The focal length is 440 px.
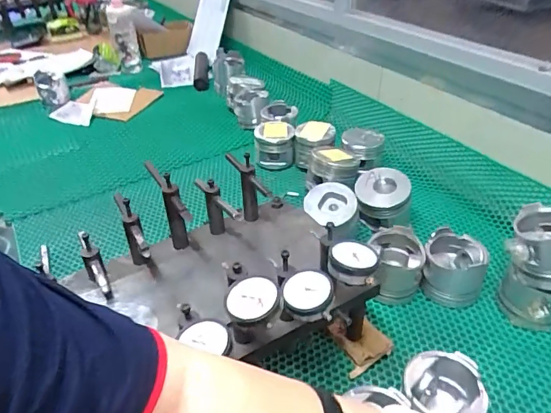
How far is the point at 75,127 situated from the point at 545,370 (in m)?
1.329

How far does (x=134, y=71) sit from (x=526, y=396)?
1675 mm

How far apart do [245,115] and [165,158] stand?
0.267m

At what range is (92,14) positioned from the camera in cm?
227.5

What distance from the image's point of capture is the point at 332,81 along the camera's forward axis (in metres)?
1.293

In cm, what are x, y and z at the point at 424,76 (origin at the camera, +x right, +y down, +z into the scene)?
(34.8, -30.6, 101.8)

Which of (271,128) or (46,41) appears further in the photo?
(46,41)

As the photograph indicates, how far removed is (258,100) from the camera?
1275 millimetres

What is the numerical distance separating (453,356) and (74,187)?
3.066ft

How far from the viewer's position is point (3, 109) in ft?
4.779

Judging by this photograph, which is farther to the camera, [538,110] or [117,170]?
[117,170]

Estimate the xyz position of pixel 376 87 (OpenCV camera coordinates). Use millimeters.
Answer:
(282, -332, 1213)

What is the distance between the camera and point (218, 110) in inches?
56.80

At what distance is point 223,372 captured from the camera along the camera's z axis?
318 mm

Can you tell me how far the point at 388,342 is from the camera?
639mm

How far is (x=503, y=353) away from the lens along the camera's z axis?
2.135 ft

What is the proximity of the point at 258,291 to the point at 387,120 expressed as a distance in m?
0.809

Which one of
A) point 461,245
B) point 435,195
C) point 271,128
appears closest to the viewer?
point 461,245

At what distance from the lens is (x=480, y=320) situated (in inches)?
27.26

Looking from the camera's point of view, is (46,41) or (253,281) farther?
(46,41)

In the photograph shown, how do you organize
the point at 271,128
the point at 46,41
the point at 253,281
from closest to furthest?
the point at 253,281 < the point at 271,128 < the point at 46,41

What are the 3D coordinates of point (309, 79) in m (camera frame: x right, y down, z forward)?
(0.108, -0.403, 1.377)

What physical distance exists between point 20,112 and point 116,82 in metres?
0.342
